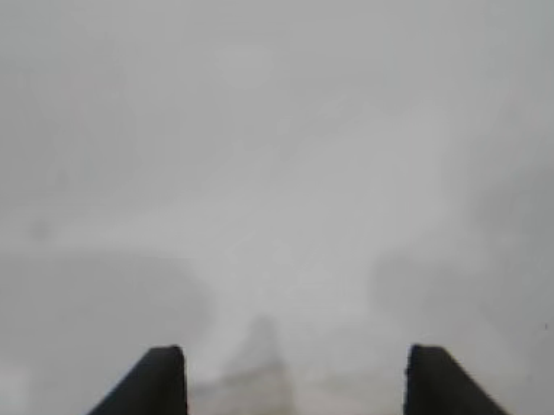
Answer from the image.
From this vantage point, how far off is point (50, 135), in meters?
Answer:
0.293 meters
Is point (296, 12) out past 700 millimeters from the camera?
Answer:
No
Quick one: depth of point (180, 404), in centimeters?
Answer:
11.4 centimeters
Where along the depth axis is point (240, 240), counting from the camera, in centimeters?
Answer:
28.4 centimeters
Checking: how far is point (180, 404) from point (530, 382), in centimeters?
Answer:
20.2 centimeters
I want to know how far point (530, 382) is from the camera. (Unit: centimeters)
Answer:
28.0 centimeters
